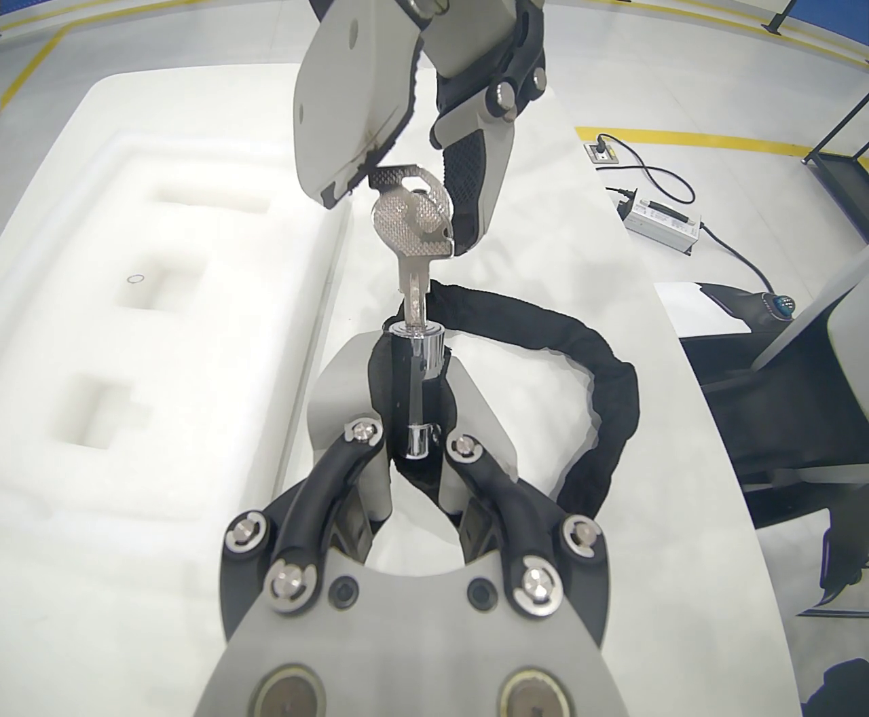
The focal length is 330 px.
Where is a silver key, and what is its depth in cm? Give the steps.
Position in the image: (411, 223)
Opposite edges: (407, 165), (420, 328)
Span in the image = √((420 - 407)² + (328 - 165)²) = 164 px
Actual span ≈ 5.1 cm
Depth = focal length · actual span / span in the image = 330 · 5.1 / 164 = 10.3 cm
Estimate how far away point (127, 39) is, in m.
1.557
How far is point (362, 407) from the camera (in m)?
0.099
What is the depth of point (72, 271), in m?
0.211
